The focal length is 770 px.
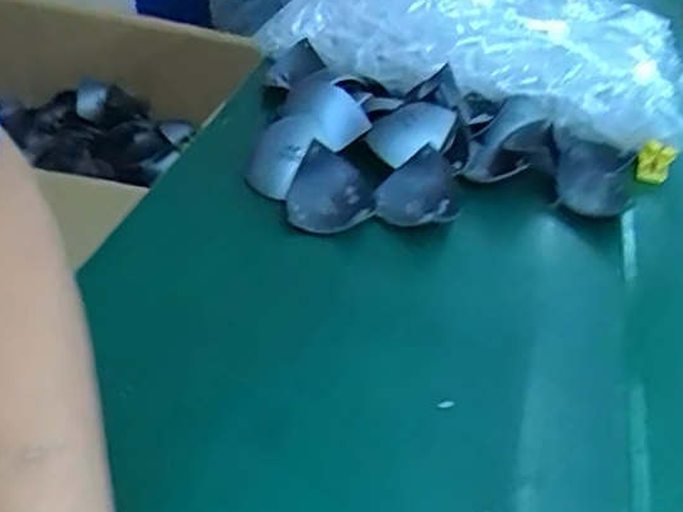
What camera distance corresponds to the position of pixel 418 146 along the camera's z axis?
1.653 ft

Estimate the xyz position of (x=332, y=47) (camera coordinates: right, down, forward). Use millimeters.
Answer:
(-7, -171, 625)

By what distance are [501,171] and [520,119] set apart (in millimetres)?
83

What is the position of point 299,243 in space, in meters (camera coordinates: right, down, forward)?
(-0.025, -0.007, 0.456)

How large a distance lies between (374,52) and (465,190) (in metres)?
0.18

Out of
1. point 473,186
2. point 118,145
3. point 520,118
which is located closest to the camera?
point 473,186

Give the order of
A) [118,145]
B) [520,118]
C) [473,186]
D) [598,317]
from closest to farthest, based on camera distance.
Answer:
[598,317]
[473,186]
[520,118]
[118,145]

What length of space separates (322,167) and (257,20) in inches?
31.52

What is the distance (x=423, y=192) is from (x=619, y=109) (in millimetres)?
200

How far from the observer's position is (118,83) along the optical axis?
1.01m

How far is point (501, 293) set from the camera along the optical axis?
449mm

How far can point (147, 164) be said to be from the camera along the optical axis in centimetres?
94.6

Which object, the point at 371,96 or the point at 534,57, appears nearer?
the point at 371,96

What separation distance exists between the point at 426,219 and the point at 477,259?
0.04 m

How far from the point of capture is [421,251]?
18.34 inches

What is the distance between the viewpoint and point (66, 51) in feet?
3.41

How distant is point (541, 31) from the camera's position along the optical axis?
0.63m

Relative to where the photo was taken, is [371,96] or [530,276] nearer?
[530,276]

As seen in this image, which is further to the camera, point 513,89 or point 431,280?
point 513,89

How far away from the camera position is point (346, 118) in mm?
510

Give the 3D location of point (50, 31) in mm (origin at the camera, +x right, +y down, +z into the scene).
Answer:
(-395, -305, 1032)

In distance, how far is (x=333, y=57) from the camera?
2.055 ft

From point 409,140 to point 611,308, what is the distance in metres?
0.17
